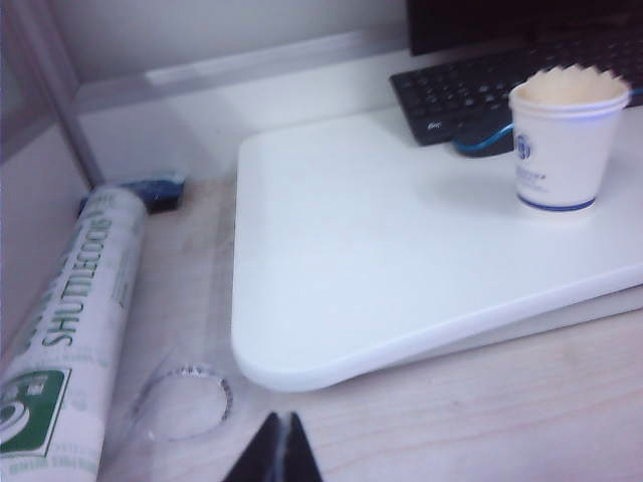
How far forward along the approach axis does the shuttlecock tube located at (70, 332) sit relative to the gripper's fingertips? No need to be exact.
Around 18 cm forward.

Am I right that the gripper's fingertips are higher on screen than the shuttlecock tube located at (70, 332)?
No.

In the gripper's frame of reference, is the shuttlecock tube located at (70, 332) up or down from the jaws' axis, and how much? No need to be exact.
It's 13 cm down in the gripper's frame.

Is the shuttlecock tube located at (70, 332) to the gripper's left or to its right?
My answer: left.

